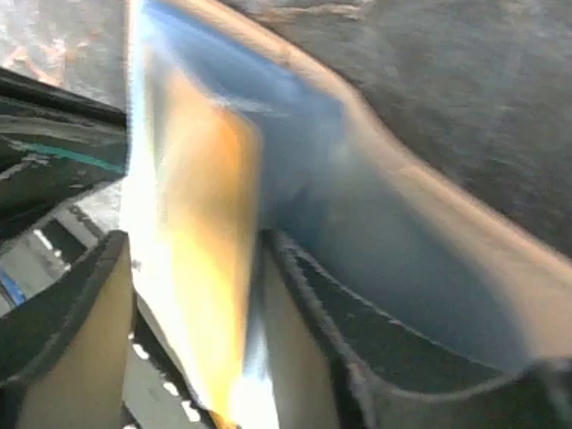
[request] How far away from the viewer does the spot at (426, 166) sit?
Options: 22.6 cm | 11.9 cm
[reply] 11.9 cm
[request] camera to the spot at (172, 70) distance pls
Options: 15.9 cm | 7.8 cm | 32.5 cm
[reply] 15.9 cm
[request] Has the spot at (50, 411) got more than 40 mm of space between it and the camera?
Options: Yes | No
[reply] Yes
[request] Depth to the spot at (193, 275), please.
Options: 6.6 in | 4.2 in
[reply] 6.6 in
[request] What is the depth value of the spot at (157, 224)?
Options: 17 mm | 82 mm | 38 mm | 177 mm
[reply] 177 mm
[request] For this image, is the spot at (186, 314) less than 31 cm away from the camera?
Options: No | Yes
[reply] Yes
